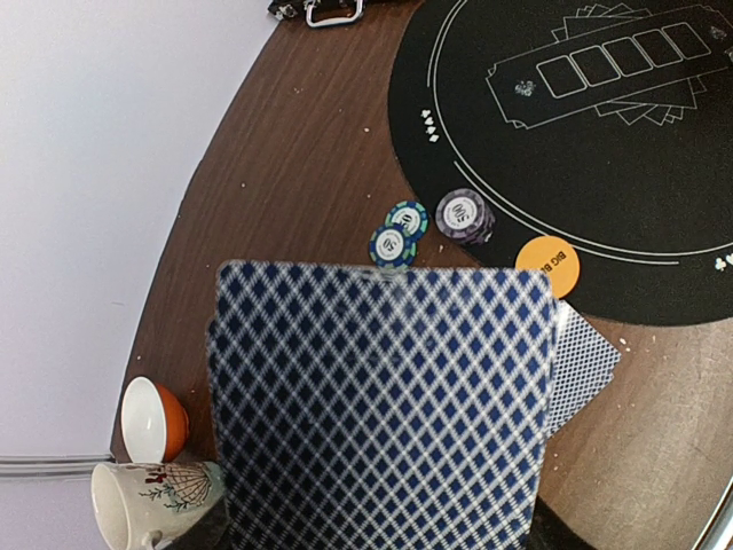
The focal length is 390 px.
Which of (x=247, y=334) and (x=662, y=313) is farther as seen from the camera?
(x=662, y=313)

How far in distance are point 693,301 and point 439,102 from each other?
28.2 cm

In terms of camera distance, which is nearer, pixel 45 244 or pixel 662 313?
pixel 662 313

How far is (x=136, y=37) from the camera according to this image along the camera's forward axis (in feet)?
1.236

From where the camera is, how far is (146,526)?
25.5 cm

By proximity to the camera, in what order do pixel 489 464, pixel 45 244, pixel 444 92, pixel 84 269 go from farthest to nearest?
1. pixel 84 269
2. pixel 45 244
3. pixel 444 92
4. pixel 489 464

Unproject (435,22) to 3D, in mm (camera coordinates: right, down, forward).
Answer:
(66, -300, 365)

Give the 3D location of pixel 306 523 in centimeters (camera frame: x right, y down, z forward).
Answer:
(-1.3, 4.4, 6.2)

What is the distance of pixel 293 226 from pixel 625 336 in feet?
1.071

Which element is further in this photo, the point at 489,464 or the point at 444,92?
the point at 444,92

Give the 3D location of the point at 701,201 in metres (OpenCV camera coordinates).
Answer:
(0.244, -0.064, 0.214)

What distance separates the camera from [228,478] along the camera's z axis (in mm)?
62

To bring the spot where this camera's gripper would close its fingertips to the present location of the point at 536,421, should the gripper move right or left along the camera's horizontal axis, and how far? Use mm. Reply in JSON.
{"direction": "right", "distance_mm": 27}

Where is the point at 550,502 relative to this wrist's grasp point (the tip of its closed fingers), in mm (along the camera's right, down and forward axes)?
(124, 104, 136)

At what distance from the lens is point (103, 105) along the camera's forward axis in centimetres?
38.4

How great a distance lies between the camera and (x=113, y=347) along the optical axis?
51.4cm

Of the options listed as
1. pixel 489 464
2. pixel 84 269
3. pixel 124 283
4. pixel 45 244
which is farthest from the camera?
pixel 124 283

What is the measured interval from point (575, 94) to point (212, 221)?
445 millimetres

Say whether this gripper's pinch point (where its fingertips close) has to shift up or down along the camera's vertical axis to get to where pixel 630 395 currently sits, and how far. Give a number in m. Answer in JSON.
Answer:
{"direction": "down", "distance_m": 0.024}

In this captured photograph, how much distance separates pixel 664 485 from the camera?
193 mm

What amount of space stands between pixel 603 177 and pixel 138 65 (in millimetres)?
566

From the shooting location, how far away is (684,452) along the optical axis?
0.192 meters

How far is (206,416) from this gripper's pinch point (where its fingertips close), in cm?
38.8

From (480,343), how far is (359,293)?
21 millimetres

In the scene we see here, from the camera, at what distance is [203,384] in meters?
0.419

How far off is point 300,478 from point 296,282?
3.5 centimetres

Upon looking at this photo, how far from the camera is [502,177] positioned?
0.297m
